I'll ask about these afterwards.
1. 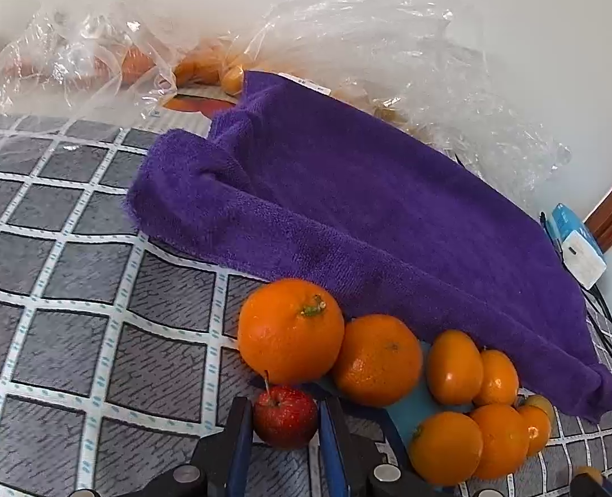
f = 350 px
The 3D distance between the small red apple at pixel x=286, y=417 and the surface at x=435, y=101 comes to forty centimetres.
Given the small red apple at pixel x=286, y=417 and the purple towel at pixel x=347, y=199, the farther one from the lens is the purple towel.
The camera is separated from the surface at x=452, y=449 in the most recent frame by twelve centimetres.
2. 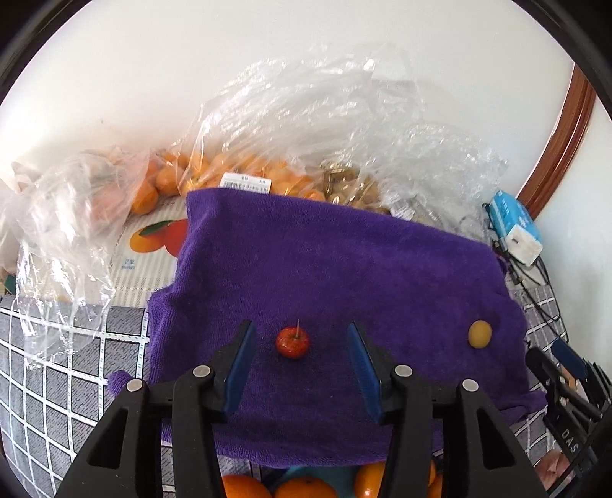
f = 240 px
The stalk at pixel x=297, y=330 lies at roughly sixteen centimetres from the camera.
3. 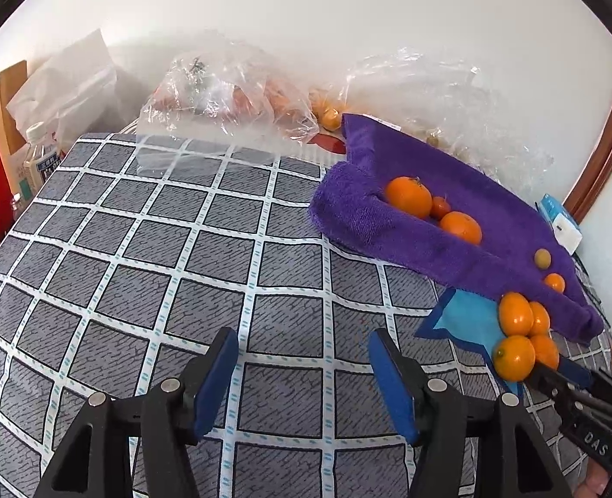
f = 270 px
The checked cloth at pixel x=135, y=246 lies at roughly fourteen centimetres from the camera.
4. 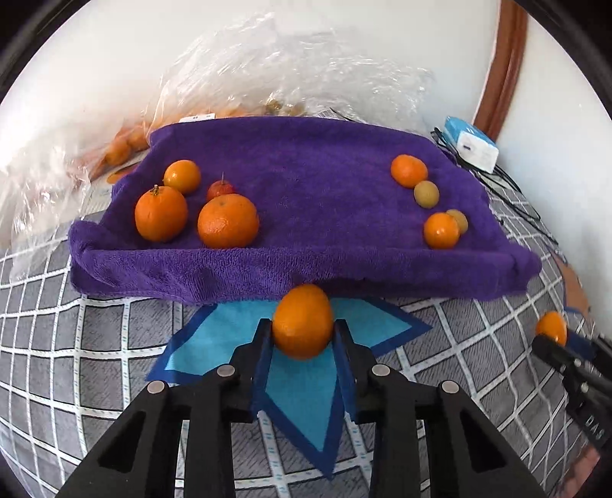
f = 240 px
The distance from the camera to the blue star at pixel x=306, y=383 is eleven centimetres.
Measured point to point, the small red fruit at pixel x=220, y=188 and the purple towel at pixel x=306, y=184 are eight centimetres apart.
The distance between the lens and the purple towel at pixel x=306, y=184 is twenty centimetres.
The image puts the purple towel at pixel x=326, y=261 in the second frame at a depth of twenty-two centimetres.
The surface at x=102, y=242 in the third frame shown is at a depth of thirteen centimetres.
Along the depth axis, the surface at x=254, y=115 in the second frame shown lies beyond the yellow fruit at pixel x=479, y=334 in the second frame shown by four centimetres.
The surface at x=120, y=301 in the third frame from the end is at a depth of sixteen centimetres.
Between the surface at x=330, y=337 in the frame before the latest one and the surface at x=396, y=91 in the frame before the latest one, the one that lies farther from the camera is the surface at x=396, y=91 in the frame before the latest one.
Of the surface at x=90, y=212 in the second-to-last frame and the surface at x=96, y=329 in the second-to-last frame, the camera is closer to the surface at x=96, y=329 in the second-to-last frame.
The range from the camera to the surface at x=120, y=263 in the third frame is thirteen centimetres.
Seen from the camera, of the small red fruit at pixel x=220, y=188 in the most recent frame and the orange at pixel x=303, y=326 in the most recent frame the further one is the small red fruit.
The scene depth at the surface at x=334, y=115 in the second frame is twenty-three centimetres.
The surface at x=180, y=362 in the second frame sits thirteen centimetres from the camera.
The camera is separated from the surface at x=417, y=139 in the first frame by thirty-two centimetres.
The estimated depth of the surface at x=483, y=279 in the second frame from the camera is twenty-three centimetres.
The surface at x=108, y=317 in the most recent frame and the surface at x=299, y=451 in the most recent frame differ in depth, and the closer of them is the surface at x=299, y=451 in the most recent frame.
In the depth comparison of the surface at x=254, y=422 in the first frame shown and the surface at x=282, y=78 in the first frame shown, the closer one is the surface at x=254, y=422 in the first frame shown.
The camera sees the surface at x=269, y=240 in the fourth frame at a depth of sixteen centimetres.
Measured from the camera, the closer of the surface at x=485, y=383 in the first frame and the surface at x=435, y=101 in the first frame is the surface at x=485, y=383 in the first frame.
